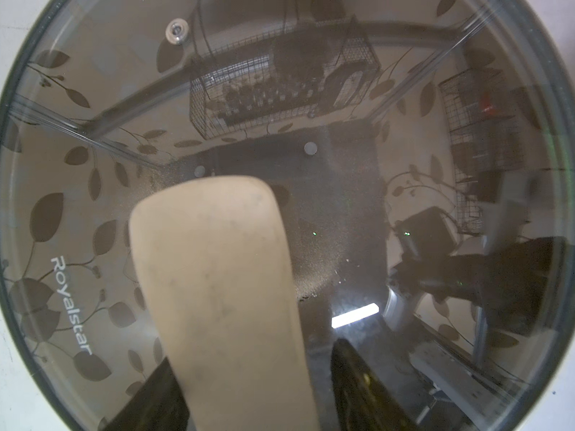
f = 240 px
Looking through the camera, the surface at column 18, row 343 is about 128 millimeters away.
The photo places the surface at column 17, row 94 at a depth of 106 millimeters.
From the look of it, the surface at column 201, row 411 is 67 millimeters from the camera.
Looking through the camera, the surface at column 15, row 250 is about 130 millimeters away.
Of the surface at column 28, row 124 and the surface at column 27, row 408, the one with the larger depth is the surface at column 27, row 408.
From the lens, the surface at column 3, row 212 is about 121 millimeters away.
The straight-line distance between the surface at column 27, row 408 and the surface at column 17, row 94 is 338 millimeters.
